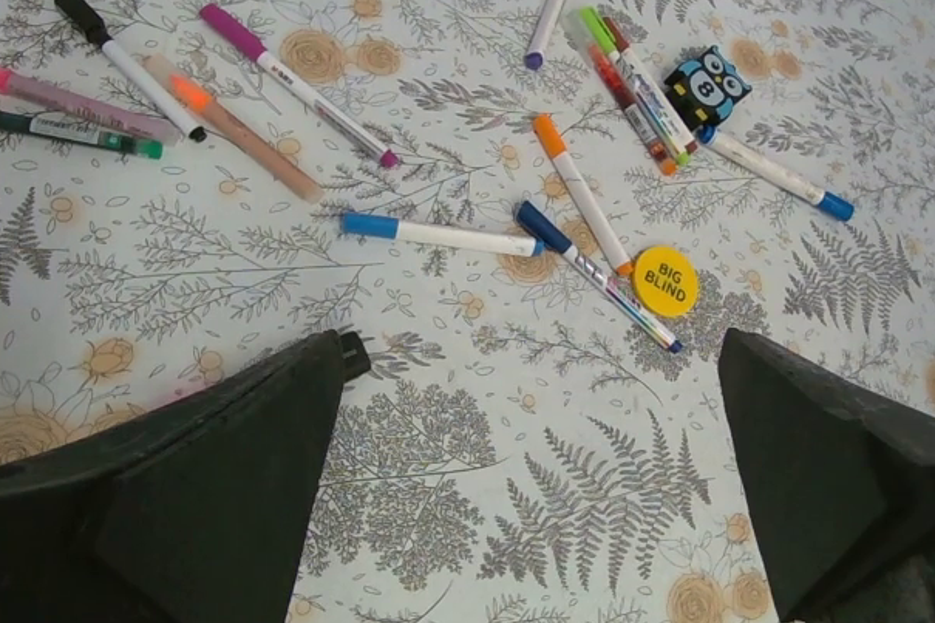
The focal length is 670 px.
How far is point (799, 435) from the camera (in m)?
0.106
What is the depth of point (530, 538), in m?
0.372
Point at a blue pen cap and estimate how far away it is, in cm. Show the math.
Location: (532, 221)
Opposite edges: (519, 207), (565, 253)
Span in the image = sqrt((565 - 519)^2 + (253 - 207)^2) = 65 px
Physical span ≈ 4.1 cm
Distance = focal length * physical span / span in the image = 670 * 4.1 / 65 = 42.3 cm
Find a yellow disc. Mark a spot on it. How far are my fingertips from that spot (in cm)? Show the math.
Where the fingertips would meet: at (532, 347), depth ≈ 14.9 cm
Yellow disc: at (663, 279), depth ≈ 45.4 cm
Ahead = object depth - fingertip depth = 45.4 - 14.9 = 30.5 cm
Right of the fingertips ≈ 8.5 cm
Down from the fingertips ≈ -0.8 cm
Distance = sqrt(ahead^2 + right^2 + down^2) = sqrt(30.5^2 + 8.5^2 + (-0.8)^2) = 31.7 cm
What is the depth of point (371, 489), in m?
0.348
